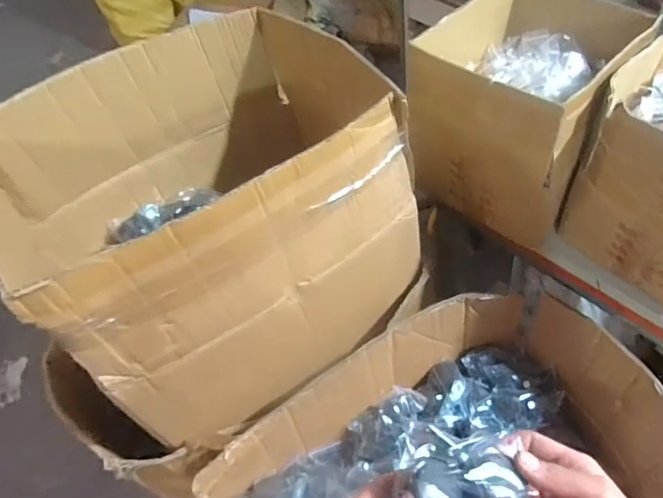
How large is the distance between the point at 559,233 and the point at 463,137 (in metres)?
0.22

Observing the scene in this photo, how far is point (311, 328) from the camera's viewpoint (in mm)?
701

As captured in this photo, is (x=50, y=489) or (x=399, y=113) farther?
(x=50, y=489)

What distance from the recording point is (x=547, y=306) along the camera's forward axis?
2.355ft

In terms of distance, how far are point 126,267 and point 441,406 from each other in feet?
1.63

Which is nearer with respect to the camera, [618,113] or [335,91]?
[618,113]

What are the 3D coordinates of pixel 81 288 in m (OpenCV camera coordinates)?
(-0.212, 0.035, 0.495)

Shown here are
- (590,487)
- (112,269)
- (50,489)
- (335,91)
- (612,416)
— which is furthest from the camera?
(50,489)

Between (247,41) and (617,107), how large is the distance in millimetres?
550

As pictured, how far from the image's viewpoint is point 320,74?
88.4 cm

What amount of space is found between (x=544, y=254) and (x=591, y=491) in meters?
0.45

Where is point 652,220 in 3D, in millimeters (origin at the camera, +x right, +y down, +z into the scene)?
(393, -34, 547)

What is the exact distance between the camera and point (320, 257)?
0.62 metres

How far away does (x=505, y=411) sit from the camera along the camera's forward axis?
29.31 inches

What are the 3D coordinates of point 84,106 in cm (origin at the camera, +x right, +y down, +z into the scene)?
(-31.9, -19.0, 75.3)

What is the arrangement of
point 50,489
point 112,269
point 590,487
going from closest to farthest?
point 590,487
point 112,269
point 50,489

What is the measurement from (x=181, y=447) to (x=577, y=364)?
1.880 ft

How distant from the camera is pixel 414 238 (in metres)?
0.75

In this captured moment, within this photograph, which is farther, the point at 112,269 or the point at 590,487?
the point at 112,269

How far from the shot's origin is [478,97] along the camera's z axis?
60.7cm

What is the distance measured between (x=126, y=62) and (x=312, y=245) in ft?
1.26

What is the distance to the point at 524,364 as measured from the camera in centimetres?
78.5

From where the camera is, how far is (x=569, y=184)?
666 millimetres
